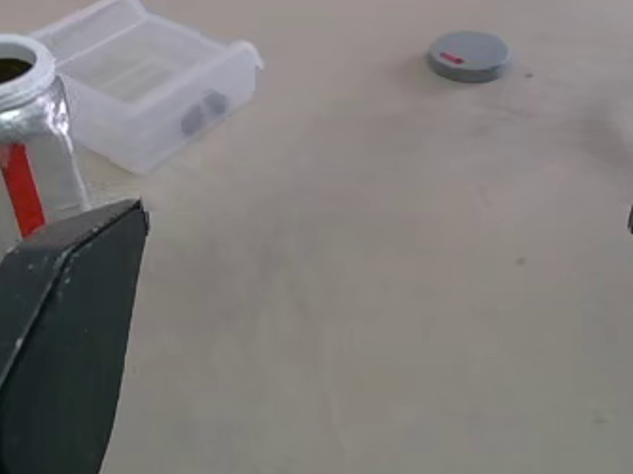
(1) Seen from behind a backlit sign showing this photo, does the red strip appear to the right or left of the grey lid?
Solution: Right
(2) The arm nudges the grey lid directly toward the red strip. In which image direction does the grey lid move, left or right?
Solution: Left
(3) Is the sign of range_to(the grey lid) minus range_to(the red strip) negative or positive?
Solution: Positive
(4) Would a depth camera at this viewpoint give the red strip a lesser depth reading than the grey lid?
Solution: Yes
